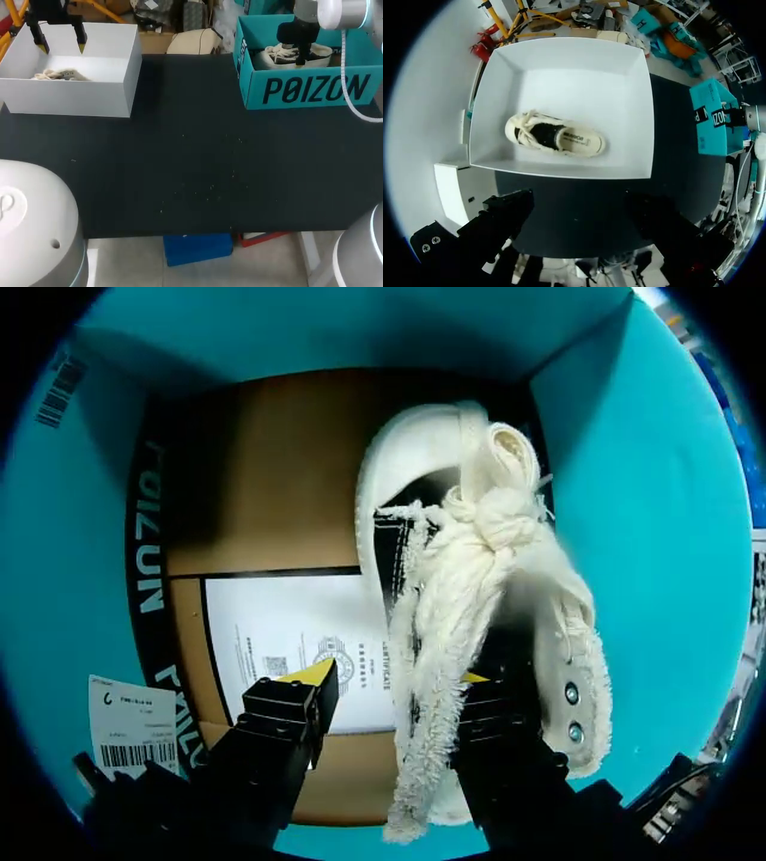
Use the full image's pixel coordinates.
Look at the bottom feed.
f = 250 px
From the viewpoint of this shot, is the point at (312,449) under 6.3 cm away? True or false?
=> False.
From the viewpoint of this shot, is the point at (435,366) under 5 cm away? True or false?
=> False.
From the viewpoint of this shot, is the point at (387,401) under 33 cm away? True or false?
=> True.
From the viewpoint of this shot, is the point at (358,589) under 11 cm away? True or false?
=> False.
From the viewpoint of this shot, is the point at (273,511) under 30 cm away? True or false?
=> True.
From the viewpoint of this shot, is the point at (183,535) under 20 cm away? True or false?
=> True.
